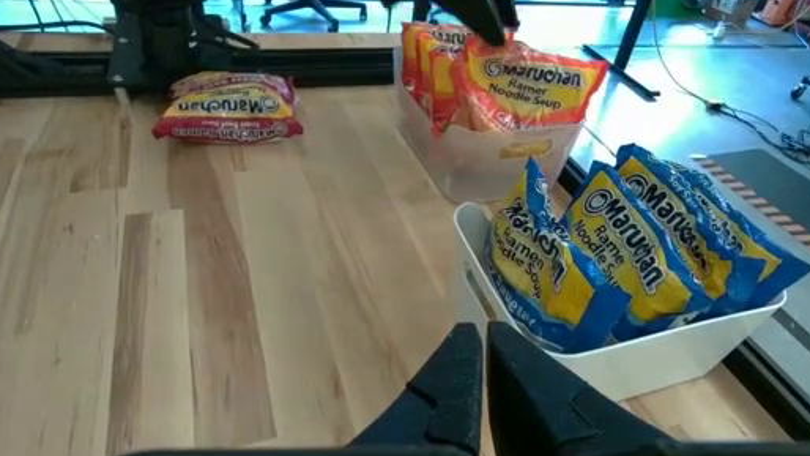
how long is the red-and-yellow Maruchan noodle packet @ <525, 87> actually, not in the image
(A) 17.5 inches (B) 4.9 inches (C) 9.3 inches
(B) 4.9 inches
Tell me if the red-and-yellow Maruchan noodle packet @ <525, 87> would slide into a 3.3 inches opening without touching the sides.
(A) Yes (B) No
(A) Yes
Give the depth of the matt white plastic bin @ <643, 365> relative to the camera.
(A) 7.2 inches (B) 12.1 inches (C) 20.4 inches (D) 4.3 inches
(B) 12.1 inches
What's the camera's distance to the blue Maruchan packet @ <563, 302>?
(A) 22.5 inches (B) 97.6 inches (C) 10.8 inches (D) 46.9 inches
(C) 10.8 inches
